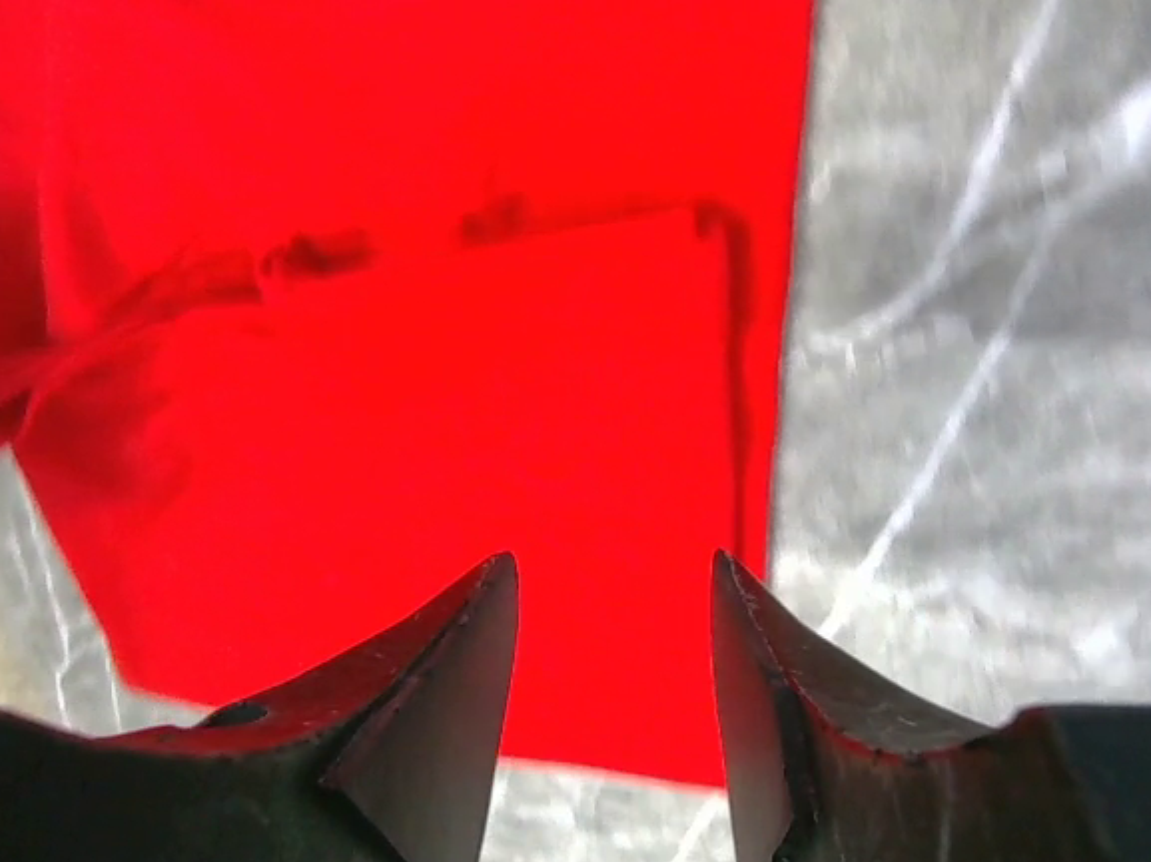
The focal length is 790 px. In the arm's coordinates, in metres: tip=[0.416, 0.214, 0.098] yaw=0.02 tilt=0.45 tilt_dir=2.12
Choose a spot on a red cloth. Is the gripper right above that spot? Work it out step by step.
Red cloth: at (186, 138)
Going straight down, the gripper lands at: (685, 420)
Offset right in the picture: about -0.137 m
Offset up in the picture: about 0.069 m
Picture right, in the arm's axes = (cos(yaw), sin(yaw)) = (cos(0.02), sin(0.02)) = (1.000, 0.020)
Picture up, in the arm's axes = (-sin(yaw), cos(yaw)) = (-0.020, 1.000)
Move = offset right * picture right + offset up * picture up = -0.137 * (1.000, 0.020) + 0.069 * (-0.020, 1.000) = (-0.138, 0.066) m
New position = tip + move = (0.416, 0.214) + (-0.138, 0.066) = (0.278, 0.280) m
Length of the move = sqrt((-0.138)^2 + 0.066^2) = 0.153 m
Lined up (within 0.02 m)? 0.153 >= 0.02, so no
